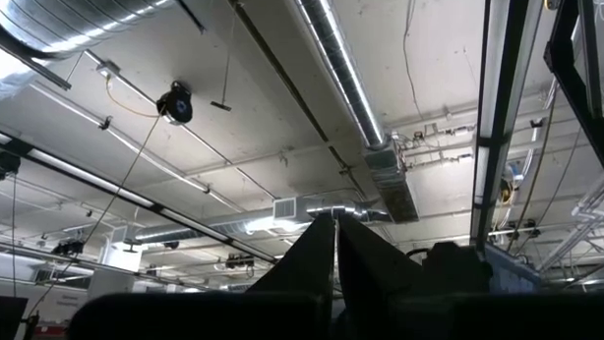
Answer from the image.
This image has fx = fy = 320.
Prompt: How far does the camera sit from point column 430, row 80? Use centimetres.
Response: Roughly 233 cm

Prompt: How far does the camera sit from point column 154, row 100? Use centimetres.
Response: Roughly 277 cm

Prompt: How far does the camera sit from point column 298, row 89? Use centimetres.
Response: Roughly 259 cm

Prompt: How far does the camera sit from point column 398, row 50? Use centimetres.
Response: Roughly 214 cm

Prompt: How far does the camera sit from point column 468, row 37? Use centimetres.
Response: Roughly 203 cm

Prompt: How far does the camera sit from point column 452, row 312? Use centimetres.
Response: Roughly 4 cm

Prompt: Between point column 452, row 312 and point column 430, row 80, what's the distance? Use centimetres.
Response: Roughly 257 cm

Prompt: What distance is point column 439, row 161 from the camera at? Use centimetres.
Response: Roughly 309 cm

